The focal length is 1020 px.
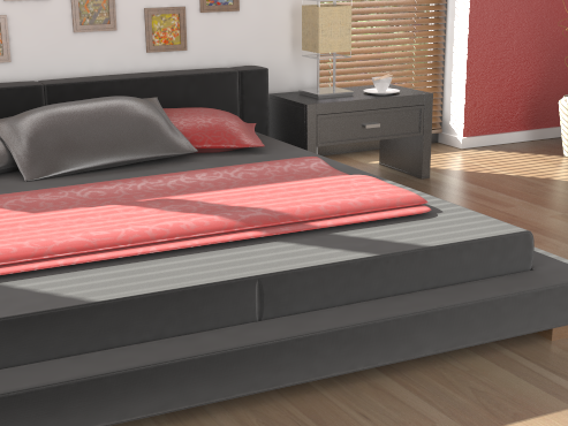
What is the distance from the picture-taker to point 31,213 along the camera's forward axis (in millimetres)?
3221

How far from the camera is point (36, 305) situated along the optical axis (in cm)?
247

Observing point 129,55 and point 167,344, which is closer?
point 167,344

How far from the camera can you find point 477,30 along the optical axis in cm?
576

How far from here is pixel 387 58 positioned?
18.8ft

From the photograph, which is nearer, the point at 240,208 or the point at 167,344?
the point at 167,344

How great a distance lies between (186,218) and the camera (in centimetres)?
305

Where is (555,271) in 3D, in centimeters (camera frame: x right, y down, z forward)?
(82, 18, 309)

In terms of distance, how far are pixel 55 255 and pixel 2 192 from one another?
94 centimetres

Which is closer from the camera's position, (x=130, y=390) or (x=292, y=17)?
(x=130, y=390)

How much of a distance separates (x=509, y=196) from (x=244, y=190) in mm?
1823

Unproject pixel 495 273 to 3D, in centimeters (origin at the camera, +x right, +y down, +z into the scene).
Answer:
(63, 18, 305)

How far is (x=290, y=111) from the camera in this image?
4.91 metres

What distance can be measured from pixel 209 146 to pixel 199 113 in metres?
0.22

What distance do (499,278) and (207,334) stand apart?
3.10 feet

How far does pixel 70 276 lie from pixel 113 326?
9.8 inches

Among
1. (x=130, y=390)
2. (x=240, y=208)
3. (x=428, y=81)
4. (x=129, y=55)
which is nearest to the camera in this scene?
(x=130, y=390)

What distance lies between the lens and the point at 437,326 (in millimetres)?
2791

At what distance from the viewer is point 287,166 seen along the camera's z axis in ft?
12.5

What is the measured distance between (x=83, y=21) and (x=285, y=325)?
245 centimetres

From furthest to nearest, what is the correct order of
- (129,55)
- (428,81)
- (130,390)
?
(428,81), (129,55), (130,390)

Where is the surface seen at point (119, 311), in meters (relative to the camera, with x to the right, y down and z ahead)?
(-0.41, 0.24, 2.52)

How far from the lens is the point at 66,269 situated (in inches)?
108
